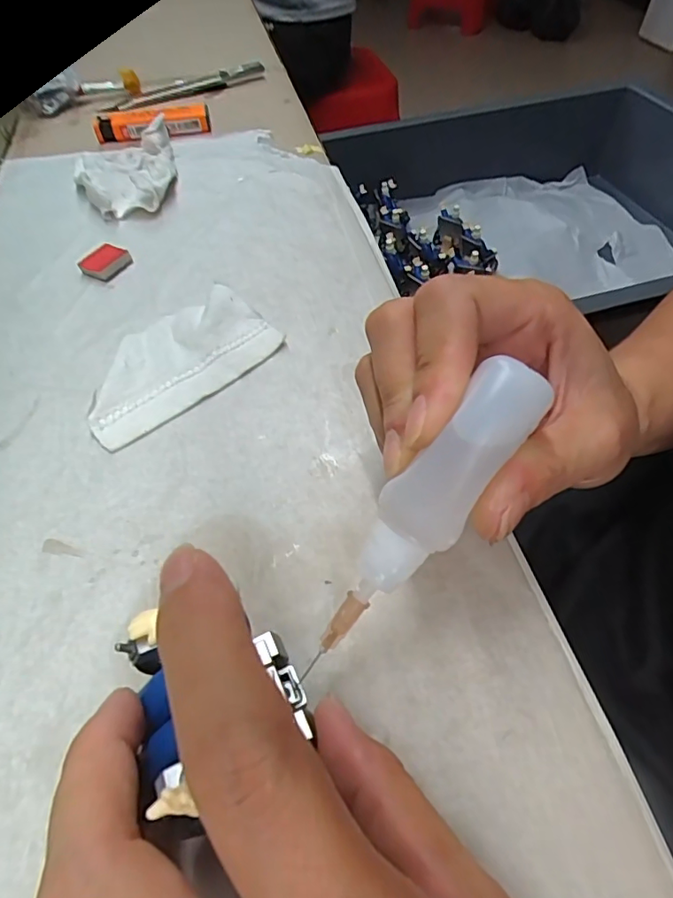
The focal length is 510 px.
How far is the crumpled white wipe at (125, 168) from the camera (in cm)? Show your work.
Edge pixels: (75, 186), (170, 138)
True span ≈ 6.7 cm
Apparent span = sqrt((170 - 75)^2 + (186 - 138)^2) = 106 px
Distance = focal length * true span / apparent span = 510 * 6.7 / 106 = 32.2 cm
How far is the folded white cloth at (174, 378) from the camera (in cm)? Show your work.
Edge pixels: (90, 432), (270, 323)
True span ≈ 9.3 cm
Apparent span = sqrt((270 - 90)^2 + (432 - 323)^2) = 210 px
Distance = focal length * true span / apparent span = 510 * 9.3 / 210 = 22.6 cm
